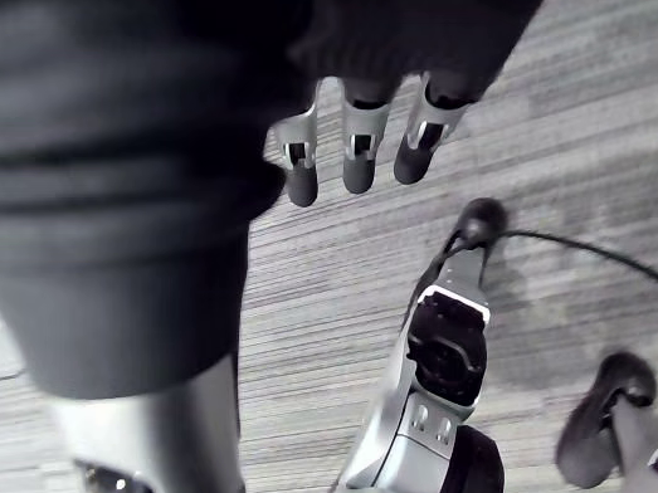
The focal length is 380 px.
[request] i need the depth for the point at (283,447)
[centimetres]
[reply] The camera is 67.8cm from the point at (283,447).
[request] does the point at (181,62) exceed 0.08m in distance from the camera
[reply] nope
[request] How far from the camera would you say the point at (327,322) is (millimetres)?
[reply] The depth is 668mm.
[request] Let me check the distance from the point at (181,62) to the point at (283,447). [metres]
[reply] Somewhere around 0.745m.
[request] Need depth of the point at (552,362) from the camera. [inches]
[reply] 23.8in from the camera.
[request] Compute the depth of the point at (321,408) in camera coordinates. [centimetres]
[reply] Estimated at 66.7cm.
